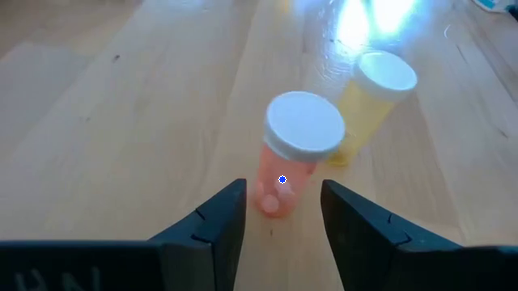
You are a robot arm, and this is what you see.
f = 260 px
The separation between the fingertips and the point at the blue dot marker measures 0.008 meters.
